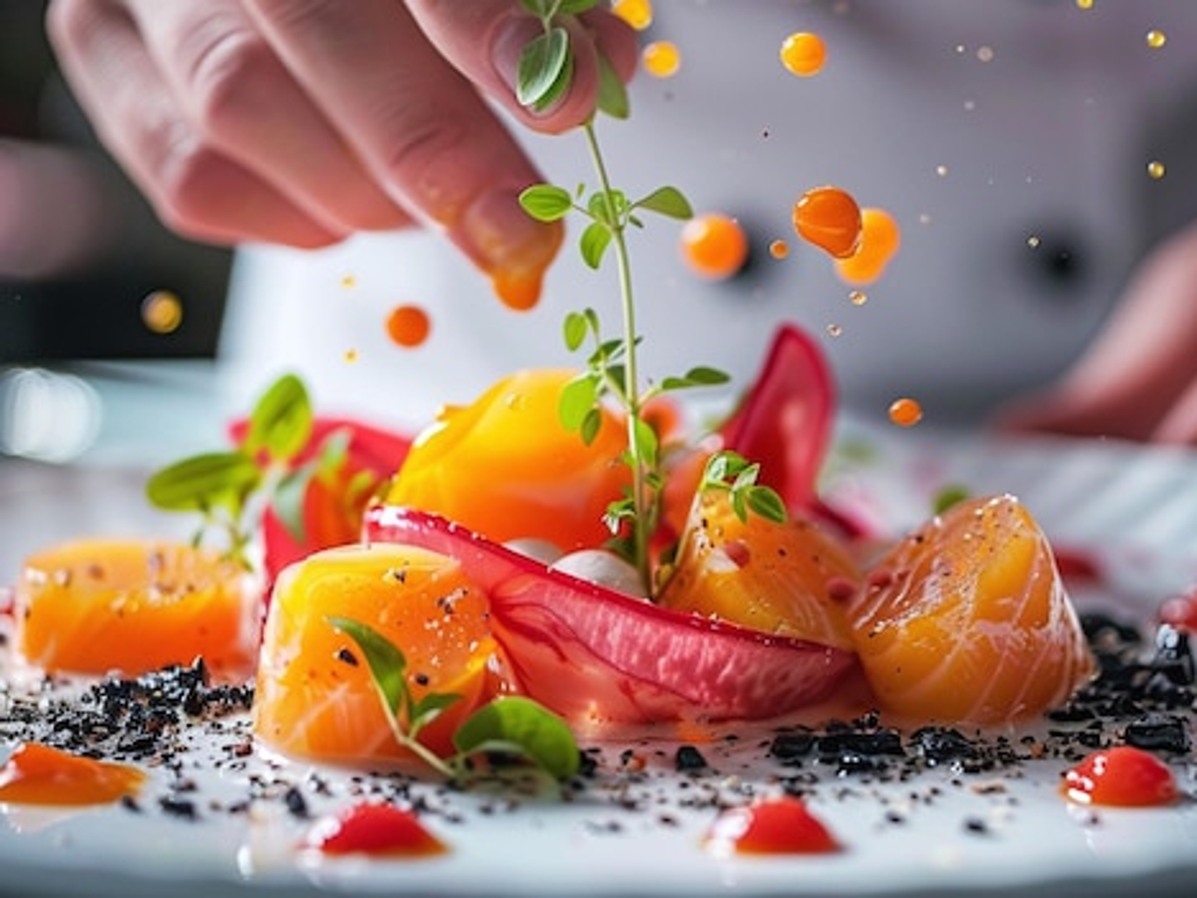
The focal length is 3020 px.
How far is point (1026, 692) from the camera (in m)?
0.45
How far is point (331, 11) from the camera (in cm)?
47.2
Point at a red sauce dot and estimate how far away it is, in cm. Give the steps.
Location: (374, 832)
Edge pixels: (308, 832), (443, 842)
Apparent size = √((443 - 308)² + (842 - 832)²) = 135 px
Actual size ≈ 1.7 cm
Distance from the camera = focal length · actual size / apparent size = 3020 · 1.7 / 135 = 38.0 cm
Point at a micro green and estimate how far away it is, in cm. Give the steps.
Location: (589, 333)
Edge pixels: (543, 1), (650, 579)
Apparent size = √((650 - 543)² + (579 - 1)²) = 588 px
Actual size ≈ 8.7 cm
Distance from the camera = focal length · actual size / apparent size = 3020 · 8.7 / 588 = 44.7 cm
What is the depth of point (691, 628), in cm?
43.6
